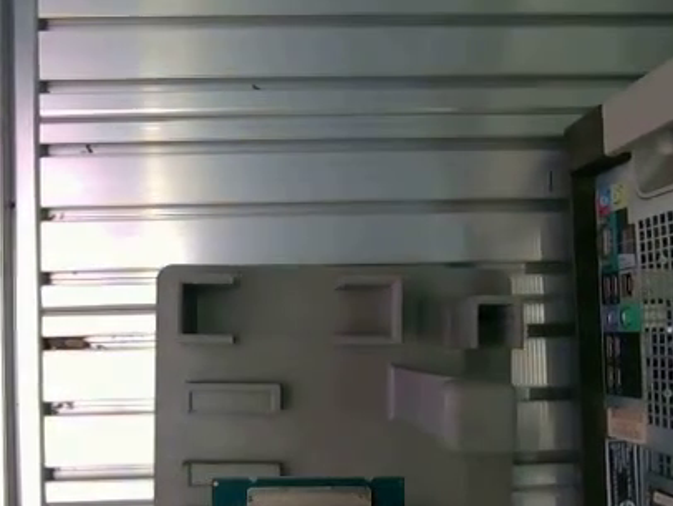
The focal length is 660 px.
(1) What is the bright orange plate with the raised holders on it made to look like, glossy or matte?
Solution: The plate is grey, not orange, and looks matte.
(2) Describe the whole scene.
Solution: The camera looks at a ridged, silvery metal surface with bright glare on the left. A grey plate with raised rectangular holders lies on it, and part of a green circuit-like piece with a metal top shows at the bottom edge. On the right is the back of a computer case with a column of ports and a perforated metal panel.
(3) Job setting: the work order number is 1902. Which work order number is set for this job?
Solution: Work order 1902
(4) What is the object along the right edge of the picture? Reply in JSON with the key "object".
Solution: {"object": "desktop computer case"}
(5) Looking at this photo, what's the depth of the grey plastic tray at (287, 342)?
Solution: 15.5 inches
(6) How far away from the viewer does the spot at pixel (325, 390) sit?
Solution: 15.5 inches
